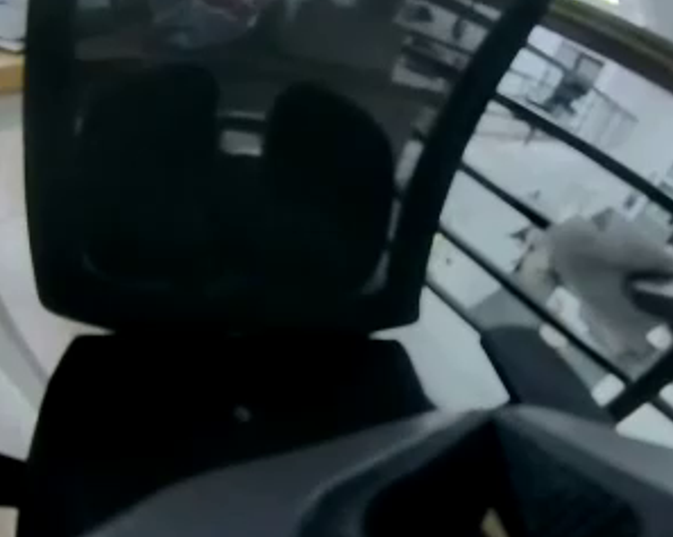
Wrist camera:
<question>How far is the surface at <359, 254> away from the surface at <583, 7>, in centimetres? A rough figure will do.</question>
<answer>56 cm</answer>
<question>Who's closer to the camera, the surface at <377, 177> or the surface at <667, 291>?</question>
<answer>The surface at <667, 291></answer>
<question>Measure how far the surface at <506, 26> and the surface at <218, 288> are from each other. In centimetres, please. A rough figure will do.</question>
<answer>43 cm</answer>
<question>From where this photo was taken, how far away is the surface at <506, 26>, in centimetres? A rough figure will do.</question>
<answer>28 cm</answer>
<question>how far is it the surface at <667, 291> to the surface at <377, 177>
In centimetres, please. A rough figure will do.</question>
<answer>29 cm</answer>
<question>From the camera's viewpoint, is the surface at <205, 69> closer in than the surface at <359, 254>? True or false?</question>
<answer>True</answer>
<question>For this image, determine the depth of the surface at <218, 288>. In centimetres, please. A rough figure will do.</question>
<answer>41 cm</answer>
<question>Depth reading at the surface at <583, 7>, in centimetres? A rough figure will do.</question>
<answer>37 cm</answer>
